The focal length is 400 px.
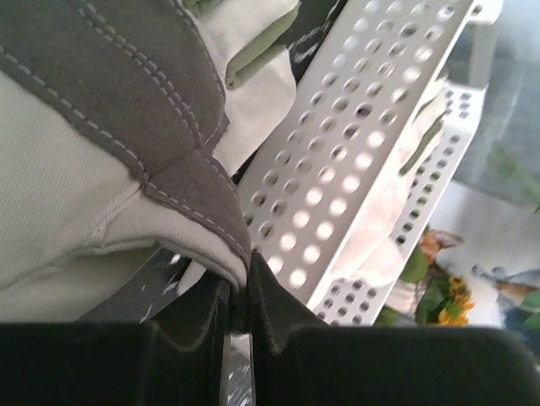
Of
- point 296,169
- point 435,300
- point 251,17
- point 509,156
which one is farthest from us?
point 435,300

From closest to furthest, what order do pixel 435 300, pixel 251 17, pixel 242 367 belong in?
1. pixel 251 17
2. pixel 242 367
3. pixel 435 300

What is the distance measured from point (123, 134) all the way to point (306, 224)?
0.133 m

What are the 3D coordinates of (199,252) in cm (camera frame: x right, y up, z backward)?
(-1.9, -1.3, -10.5)

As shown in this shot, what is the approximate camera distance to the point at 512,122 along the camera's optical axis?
0.435 meters

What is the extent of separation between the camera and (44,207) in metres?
0.093

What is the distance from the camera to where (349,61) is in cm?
25.5

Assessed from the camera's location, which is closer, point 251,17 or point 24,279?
point 24,279

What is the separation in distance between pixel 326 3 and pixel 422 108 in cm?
13.1

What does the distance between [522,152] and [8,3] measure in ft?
1.556

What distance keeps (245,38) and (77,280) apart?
107 millimetres

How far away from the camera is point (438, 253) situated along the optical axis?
2.575 feet

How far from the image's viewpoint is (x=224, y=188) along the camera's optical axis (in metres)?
0.121

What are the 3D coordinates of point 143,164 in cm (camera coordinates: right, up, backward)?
(-3.5, 1.1, -10.6)

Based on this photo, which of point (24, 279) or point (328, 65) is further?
point (328, 65)

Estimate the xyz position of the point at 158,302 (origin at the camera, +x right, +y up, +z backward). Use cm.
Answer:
(-6.9, -6.2, -23.7)

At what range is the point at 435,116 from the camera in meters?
0.359

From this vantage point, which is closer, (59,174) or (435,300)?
(59,174)

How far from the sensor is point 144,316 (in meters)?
0.231

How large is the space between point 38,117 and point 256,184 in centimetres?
15.9

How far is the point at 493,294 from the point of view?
76.5 centimetres

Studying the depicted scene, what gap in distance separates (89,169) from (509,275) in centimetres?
76.8

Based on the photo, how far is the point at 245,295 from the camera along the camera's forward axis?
11.5cm
